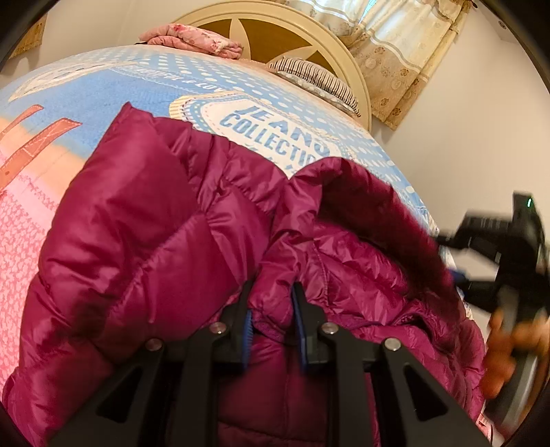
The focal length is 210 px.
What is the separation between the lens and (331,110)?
804 millimetres

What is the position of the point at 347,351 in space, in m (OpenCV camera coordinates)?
(0.027, 0.041, 0.062)

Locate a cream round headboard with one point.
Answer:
(309, 24)

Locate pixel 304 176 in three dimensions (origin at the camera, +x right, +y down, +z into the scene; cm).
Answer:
(2.4, -4.1, 14.1)

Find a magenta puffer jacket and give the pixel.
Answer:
(144, 240)

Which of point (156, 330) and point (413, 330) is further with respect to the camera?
point (413, 330)

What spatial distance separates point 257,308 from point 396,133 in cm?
181.7

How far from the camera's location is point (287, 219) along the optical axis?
5.09 inches

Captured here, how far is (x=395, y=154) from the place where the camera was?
4.753 ft

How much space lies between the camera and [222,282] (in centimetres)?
11.0

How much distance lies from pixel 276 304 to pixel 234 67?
0.861 metres

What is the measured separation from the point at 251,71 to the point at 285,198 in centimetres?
89.5

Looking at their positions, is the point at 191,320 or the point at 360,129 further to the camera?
the point at 360,129

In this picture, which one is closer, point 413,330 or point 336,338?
point 336,338

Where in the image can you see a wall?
(463, 137)

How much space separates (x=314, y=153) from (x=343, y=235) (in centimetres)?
17.7

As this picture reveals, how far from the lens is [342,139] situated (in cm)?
47.4

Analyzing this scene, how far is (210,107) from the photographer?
0.859ft

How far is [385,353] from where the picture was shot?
60mm

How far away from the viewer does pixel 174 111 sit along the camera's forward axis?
0.703 ft

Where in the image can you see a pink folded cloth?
[193,37]

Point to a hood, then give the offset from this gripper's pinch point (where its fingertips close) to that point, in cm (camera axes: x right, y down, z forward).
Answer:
(371, 220), offset (9.5, -4.8, 4.7)

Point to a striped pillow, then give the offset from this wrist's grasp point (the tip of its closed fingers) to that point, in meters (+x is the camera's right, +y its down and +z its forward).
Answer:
[316,79], offset (0.274, -0.926, 0.818)
